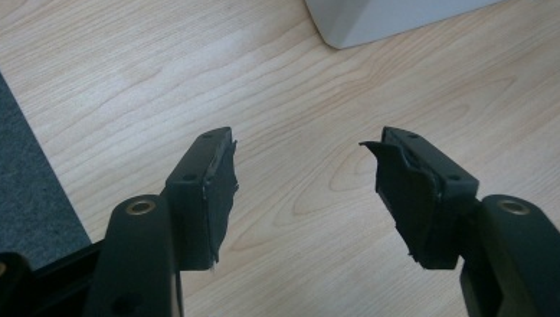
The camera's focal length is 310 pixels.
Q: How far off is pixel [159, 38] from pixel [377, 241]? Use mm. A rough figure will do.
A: 206
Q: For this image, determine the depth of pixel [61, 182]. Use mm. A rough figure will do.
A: 196
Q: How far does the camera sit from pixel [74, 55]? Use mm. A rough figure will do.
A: 209
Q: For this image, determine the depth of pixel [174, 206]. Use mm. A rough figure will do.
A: 81
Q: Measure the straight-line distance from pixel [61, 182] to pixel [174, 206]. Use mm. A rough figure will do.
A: 160
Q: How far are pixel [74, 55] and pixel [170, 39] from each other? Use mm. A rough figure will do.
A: 64
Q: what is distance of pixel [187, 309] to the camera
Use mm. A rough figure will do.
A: 194
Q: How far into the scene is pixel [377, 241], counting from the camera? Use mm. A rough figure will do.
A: 213
